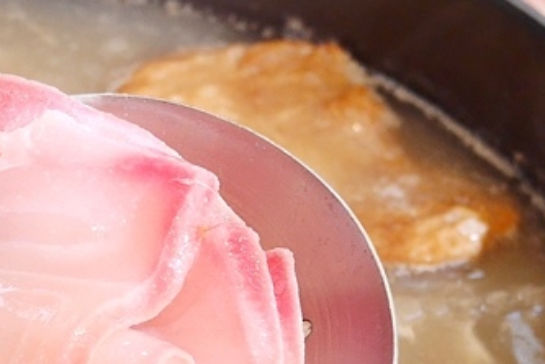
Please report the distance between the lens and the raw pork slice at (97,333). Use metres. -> 0.283 m
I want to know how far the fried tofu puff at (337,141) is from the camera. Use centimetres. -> 38.6 cm
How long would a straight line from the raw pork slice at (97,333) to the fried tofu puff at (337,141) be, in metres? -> 0.121 m
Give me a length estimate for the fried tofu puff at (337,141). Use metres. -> 0.084 m
